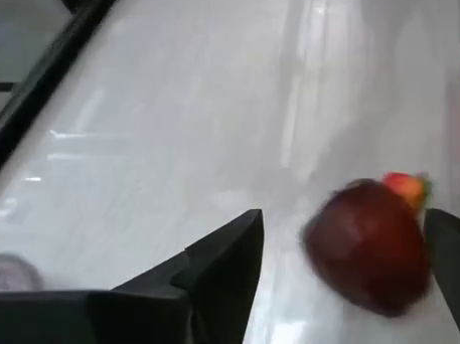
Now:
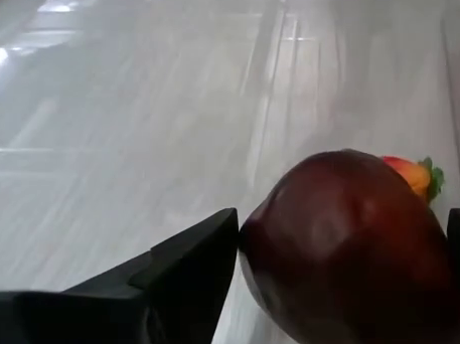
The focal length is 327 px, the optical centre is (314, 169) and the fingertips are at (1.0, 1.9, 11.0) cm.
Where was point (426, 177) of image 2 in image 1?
[420, 187]
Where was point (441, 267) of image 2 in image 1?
[416, 260]
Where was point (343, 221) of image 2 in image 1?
[356, 233]
